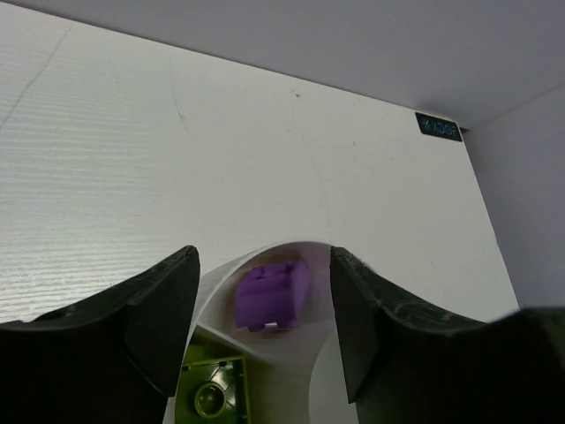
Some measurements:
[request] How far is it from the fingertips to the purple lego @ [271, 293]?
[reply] Approximately 1.0 in.
